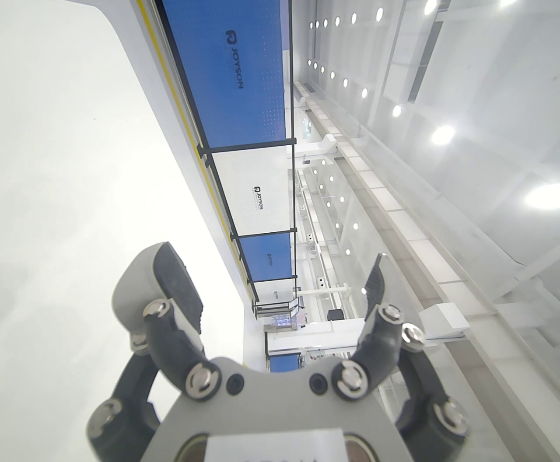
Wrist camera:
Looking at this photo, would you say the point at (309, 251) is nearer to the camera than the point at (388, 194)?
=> No
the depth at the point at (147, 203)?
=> Approx. 0.34 metres
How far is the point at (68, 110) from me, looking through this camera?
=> Approx. 0.21 metres
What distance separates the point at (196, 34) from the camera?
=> Approx. 1.63 metres
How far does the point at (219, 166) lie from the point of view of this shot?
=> Approx. 2.16 metres
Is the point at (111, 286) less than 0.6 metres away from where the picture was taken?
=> Yes
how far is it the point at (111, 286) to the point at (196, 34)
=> Approx. 2.34 metres
